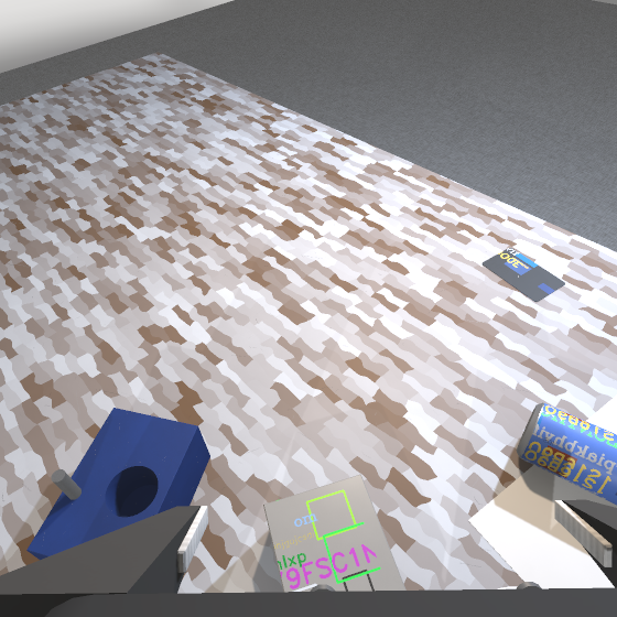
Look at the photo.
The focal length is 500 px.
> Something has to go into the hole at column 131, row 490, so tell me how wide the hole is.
4.1 cm
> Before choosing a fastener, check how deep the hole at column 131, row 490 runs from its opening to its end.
3.6 cm
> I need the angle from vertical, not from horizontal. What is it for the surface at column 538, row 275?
90°
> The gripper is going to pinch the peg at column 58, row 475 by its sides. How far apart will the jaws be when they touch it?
1.0 cm
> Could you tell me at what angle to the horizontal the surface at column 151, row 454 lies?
0°
